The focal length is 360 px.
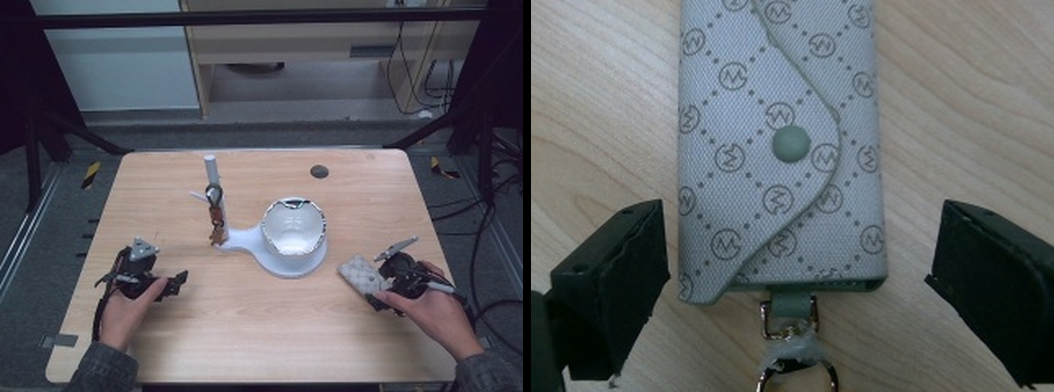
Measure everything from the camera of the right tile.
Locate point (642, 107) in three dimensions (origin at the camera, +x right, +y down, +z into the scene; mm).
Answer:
(-53, -31, 121)

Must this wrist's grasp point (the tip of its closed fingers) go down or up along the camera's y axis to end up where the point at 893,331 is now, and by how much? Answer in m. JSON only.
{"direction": "down", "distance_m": 0.040}

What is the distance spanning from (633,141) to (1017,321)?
0.117 m

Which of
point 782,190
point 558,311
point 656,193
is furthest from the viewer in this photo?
point 656,193

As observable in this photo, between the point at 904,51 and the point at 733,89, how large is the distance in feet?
0.237

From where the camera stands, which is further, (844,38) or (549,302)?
(844,38)

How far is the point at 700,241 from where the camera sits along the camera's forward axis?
97 mm

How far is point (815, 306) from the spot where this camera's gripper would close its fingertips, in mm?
32

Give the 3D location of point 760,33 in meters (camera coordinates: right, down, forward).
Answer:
(-0.009, -0.047, 0.102)

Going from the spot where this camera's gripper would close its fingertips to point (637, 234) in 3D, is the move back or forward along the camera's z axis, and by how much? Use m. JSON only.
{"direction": "back", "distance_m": 0.039}

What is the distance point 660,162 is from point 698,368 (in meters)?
0.070

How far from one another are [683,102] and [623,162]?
0.118 feet

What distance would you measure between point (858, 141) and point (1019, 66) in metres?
0.081

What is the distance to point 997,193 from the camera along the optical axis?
13.4 cm

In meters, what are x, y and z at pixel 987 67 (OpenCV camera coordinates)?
(0.073, -0.048, 0.138)

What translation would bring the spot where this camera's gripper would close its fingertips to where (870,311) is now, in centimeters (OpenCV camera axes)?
(2.5, 3.3, 1.1)

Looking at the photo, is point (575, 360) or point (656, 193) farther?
point (656, 193)

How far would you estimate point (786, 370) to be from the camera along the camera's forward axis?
0.115m

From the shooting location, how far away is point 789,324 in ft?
0.380

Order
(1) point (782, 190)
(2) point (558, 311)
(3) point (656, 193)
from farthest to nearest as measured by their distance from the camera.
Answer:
(3) point (656, 193)
(1) point (782, 190)
(2) point (558, 311)

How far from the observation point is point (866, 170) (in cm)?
10.5

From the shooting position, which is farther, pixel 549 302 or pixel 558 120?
pixel 558 120

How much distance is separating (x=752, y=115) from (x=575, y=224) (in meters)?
0.071

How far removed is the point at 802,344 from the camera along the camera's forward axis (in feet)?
0.372

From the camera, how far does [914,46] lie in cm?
13.6

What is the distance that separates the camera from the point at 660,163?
120 mm

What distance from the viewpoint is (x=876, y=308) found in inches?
4.89
